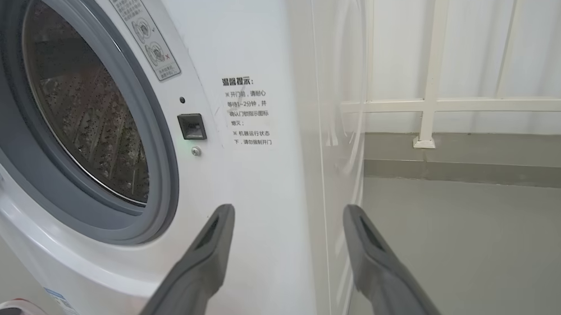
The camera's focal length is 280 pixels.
### When you look at this photo, can you tell me which of the two, the spot at pixel column 133, row 231 or the spot at pixel column 328, row 22, is positioned farther away from the camera that took it? Format: JSON
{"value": "spot at pixel column 133, row 231"}

### Say which is nearer to the lens: the spot at pixel column 194, row 94 or the spot at pixel column 69, row 242. Format: JSON
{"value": "spot at pixel column 194, row 94"}

### Find the depth of the spot at pixel column 30, row 213. In inches, please. Format: JSON
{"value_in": 16.7}

### Which of the two, the spot at pixel column 87, row 1 or the spot at pixel column 407, row 27, is further from the camera? Format: JSON
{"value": "spot at pixel column 407, row 27"}

